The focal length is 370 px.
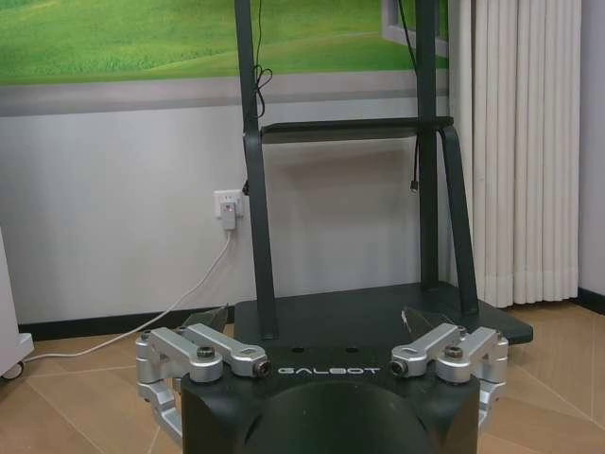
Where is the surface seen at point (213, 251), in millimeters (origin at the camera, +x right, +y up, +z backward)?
(-272, -66, -1185)

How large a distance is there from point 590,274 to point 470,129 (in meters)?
0.60

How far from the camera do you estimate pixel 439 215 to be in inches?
46.76

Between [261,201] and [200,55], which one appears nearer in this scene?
[261,201]

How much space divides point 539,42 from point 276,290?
1075mm

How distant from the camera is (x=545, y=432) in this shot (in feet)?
2.12

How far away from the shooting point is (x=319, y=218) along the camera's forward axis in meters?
1.21

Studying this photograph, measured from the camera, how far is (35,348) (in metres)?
1.10

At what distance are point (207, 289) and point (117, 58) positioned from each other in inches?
29.41

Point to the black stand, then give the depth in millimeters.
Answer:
(378,313), 1001 millimeters

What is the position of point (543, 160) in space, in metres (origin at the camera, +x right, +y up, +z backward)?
(0.733, 0.210, -1.100)

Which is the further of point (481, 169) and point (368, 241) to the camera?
point (368, 241)

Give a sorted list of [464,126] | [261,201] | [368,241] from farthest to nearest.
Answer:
[368,241] > [464,126] > [261,201]

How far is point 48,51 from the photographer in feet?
3.45

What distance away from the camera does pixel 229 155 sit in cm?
115.0

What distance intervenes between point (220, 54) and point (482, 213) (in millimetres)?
916

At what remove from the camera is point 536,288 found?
1.15m

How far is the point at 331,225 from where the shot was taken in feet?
3.98
